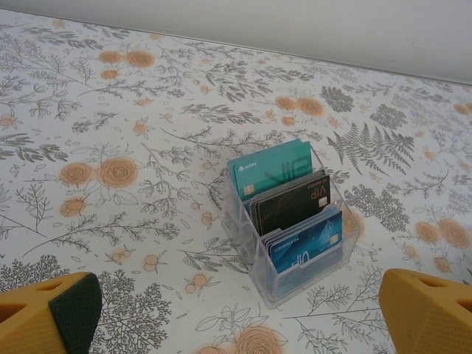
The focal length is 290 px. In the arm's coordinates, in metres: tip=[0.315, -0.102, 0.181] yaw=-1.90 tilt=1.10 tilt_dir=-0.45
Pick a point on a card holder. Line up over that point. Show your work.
Card holder: at (277, 287)
Going straight down, the gripper lands at: (191, 349)
Error right in the image ≈ 0.067 m
Error up in the image ≈ 0.044 m
Image right, in the arm's axes = (cos(yaw), sin(yaw)) = (cos(-1.90), sin(-1.90)) = (-0.323, -0.946)
Image up, in the arm's axes = (-sin(yaw), cos(yaw)) = (0.946, -0.323)
Move = error right * image right + error up * image up = 0.067 * (-0.323, -0.946) + 0.044 * (0.946, -0.323) = (0.020, -0.078) m
Target = tip + move = (0.315, -0.102) + (0.020, -0.078) = (0.335, -0.180) m
Distance to move = sqrt(0.020^2 + (-0.078)^2) = 0.081 m
Lined up to begin with (within 0.02 m)? 0.081 >= 0.02, so no
